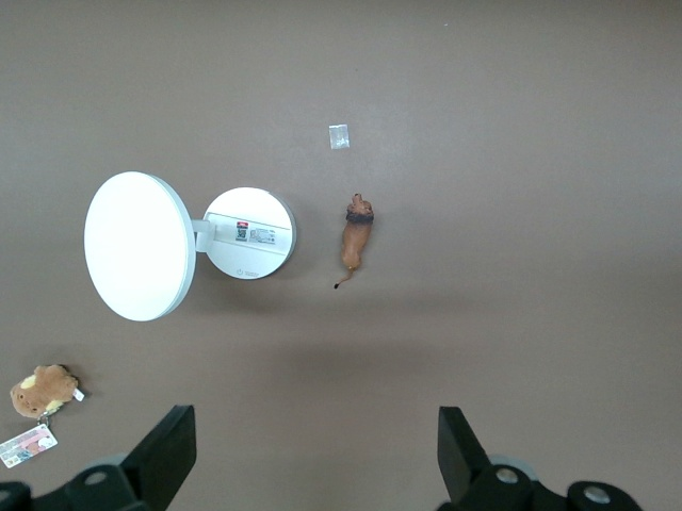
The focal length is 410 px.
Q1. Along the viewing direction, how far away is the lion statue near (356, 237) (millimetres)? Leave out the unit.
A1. 500

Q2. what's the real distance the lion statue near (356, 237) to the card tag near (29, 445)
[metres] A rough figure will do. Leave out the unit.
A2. 0.57

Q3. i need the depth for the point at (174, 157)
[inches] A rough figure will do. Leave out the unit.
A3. 22

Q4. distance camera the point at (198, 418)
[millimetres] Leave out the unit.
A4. 597

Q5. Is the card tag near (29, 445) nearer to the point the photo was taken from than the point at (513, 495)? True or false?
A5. false

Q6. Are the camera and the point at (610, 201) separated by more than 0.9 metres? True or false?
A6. false

